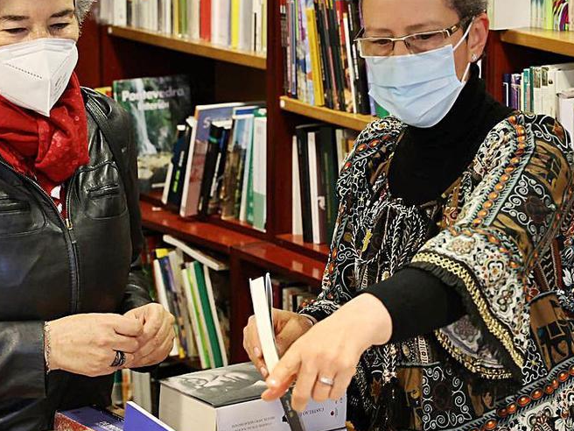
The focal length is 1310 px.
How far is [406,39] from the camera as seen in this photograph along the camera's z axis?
5.47ft

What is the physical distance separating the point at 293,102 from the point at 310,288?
492mm

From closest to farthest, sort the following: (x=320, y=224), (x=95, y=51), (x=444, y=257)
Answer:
(x=444, y=257) → (x=320, y=224) → (x=95, y=51)

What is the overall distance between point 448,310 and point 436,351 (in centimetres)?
23

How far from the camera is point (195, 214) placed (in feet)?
12.6

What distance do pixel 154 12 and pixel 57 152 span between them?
2073 mm

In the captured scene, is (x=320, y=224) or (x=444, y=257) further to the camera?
(x=320, y=224)

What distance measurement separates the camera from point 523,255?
58.6 inches

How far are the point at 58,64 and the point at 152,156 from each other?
198 centimetres

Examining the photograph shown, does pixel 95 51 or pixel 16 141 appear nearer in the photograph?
pixel 16 141

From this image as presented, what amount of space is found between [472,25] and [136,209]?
737 mm

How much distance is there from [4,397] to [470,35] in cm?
83

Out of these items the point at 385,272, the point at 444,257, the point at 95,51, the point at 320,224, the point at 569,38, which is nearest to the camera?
the point at 444,257

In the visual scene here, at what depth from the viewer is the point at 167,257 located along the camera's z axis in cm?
386

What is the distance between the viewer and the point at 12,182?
6.34 feet

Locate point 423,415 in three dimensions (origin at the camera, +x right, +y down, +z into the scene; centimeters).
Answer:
(17, 25, 168)

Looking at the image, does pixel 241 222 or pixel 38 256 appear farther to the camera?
pixel 241 222

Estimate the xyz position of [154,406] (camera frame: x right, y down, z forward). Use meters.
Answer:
(-0.40, 0.58, 3.96)

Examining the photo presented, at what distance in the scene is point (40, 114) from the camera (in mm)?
2003

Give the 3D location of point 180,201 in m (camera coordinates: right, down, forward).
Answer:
(-0.31, -0.04, 3.84)

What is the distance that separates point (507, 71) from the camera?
9.42ft

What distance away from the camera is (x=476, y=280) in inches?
56.8

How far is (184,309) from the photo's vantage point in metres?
3.88
